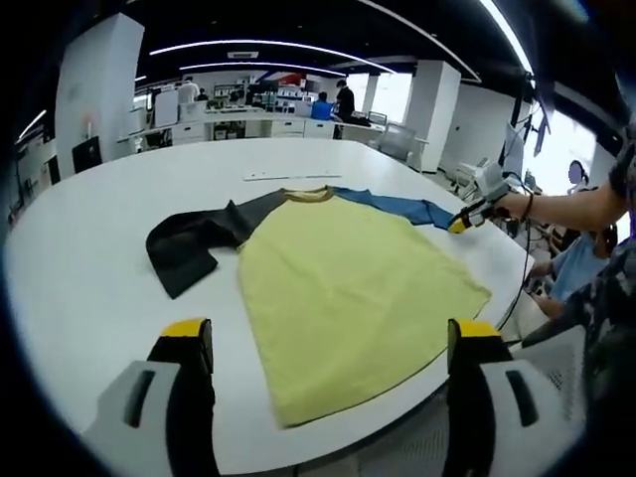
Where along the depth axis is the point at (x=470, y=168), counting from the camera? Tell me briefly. 1.854 m from the camera.
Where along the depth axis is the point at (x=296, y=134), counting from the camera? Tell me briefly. 2.265 m from the camera.
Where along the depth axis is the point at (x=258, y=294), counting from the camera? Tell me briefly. 0.241 m from the camera.
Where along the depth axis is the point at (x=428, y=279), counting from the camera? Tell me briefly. 0.304 m from the camera.
